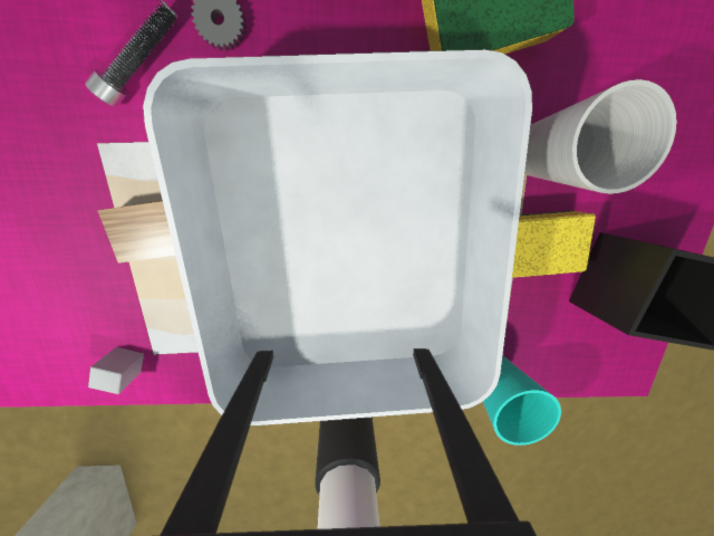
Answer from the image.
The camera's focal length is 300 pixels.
**Question:** If you measured from the camera, would the sponge located at (552,242) or the gear located at (223,31) be closer?
**Answer:** gear

**Question:** Judging from the image, how far is the bin located at (344,221) from the gear located at (223,31), in millimeters? No need to be exact. Just the number.
**Answer:** 192

**Question:** Work out how far the bin located at (344,221) is from the camera's viewpoint. Measure in millimeters. No need to be exact. Just the number.
**Answer:** 317

**Question:** depth of the cup located at (605,139)
Measure in millimeters. No need to be exact. Just the number.
**Answer:** 263

